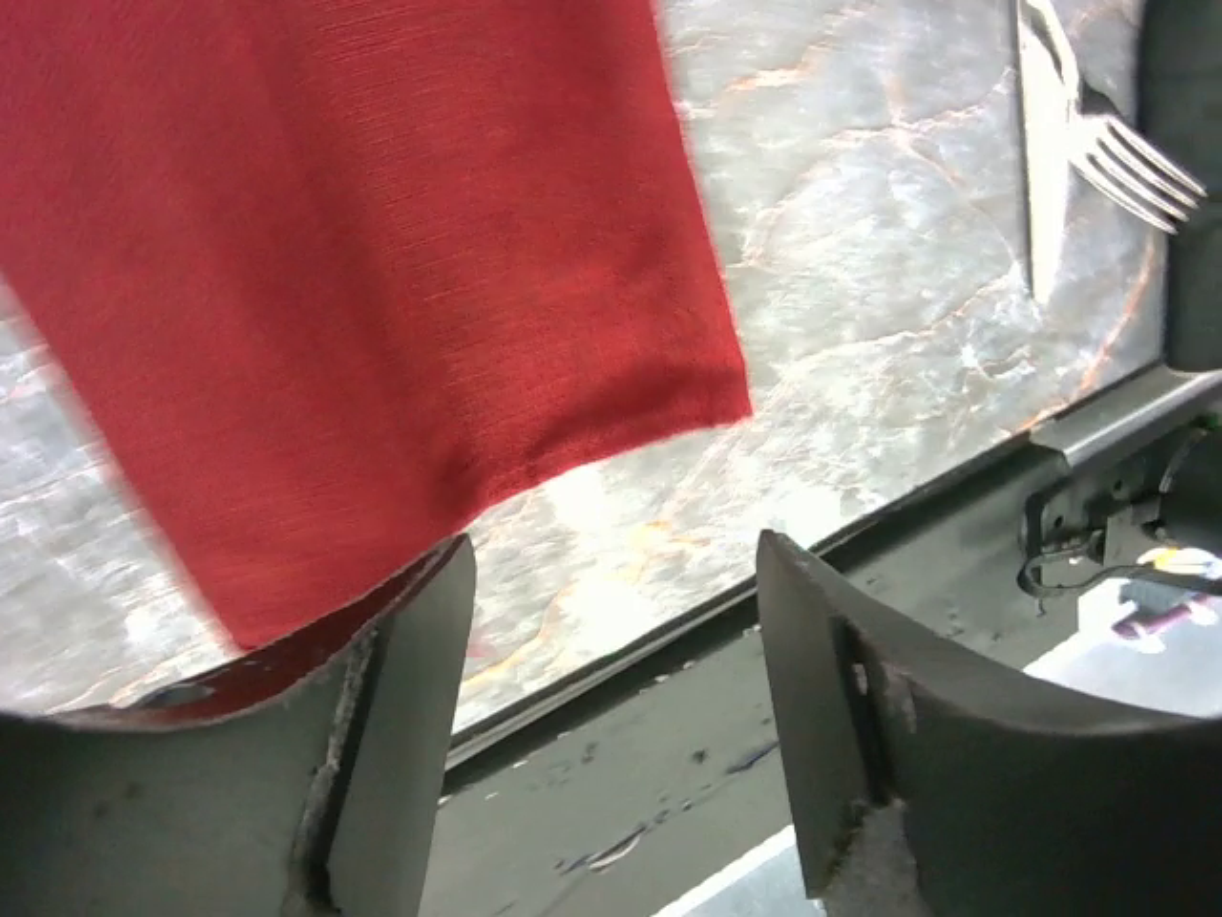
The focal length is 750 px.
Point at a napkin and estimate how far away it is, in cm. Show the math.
Pixel: (365, 287)
Edges: (48, 343), (694, 179)
Size in pixels = √((694 - 48)² + (343 - 179)²) = 666 px
Physical size ≈ 17.2 cm
Distance from the camera = focal length × physical size / size in pixels = 750 × 17.2 / 666 = 19.4 cm
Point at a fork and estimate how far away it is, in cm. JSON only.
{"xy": [1127, 161], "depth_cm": 29.1}
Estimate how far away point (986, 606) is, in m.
0.352
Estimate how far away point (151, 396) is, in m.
0.181
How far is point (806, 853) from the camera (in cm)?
11.3
